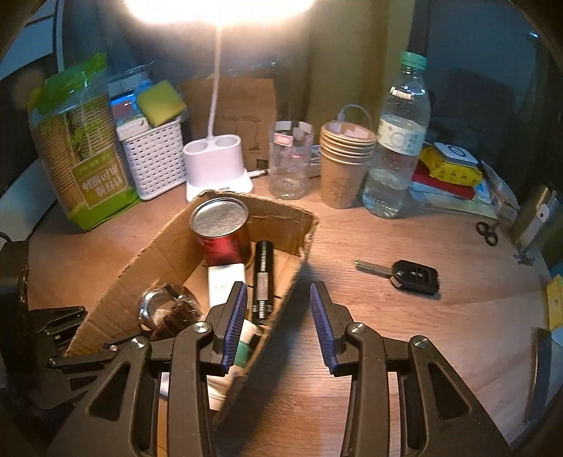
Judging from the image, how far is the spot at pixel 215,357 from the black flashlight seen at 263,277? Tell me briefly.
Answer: Approximately 13.4 centimetres.
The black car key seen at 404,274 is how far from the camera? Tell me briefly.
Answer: It's about 21.1 centimetres away.
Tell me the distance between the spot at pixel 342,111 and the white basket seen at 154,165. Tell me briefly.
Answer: I get 34.5 centimetres.
